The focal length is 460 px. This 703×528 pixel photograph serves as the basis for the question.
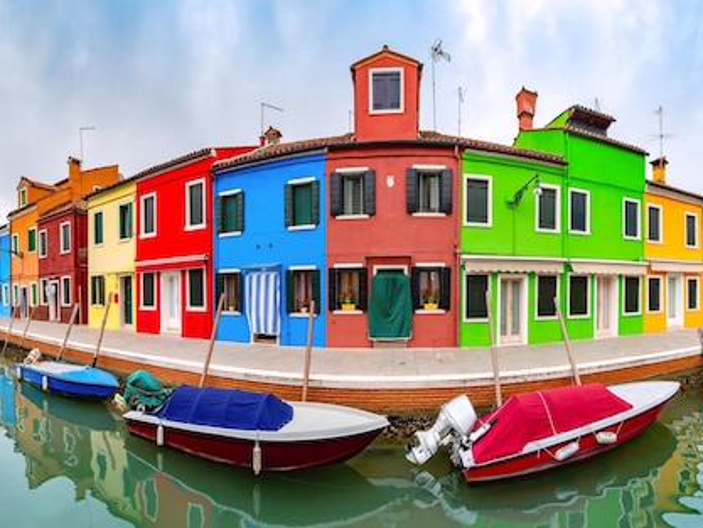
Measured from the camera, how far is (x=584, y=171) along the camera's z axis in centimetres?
1555

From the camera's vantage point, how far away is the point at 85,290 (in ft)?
71.3

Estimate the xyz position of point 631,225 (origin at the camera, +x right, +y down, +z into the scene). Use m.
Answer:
(10.00, -1.39, 17.10)

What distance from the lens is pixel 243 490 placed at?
6.90 meters

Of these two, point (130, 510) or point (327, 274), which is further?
point (327, 274)

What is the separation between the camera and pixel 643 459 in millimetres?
8385

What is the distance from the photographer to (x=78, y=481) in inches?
288

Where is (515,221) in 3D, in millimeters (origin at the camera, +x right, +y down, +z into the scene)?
(4858, -1263, 14038)

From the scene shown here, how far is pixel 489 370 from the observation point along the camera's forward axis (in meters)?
9.67

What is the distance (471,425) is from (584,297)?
10.0 meters

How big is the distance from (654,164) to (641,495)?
19996 mm

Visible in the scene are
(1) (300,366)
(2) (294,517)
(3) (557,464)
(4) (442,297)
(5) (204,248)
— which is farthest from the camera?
(5) (204,248)

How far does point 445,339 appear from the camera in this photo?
1283cm

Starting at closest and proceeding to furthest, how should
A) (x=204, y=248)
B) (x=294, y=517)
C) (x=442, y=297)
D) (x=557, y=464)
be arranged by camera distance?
(x=294, y=517) → (x=557, y=464) → (x=442, y=297) → (x=204, y=248)

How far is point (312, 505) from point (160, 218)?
13357 millimetres

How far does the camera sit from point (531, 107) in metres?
17.9

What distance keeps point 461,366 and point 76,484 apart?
7.54 metres

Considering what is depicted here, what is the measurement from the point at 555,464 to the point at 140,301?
1558 cm

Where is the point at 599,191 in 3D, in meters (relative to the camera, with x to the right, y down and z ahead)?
(8.31, -2.45, 15.99)

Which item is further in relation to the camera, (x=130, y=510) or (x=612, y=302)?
(x=612, y=302)

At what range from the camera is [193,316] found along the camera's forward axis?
15.6 metres

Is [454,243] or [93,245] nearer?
[454,243]

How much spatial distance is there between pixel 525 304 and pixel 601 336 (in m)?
3.83
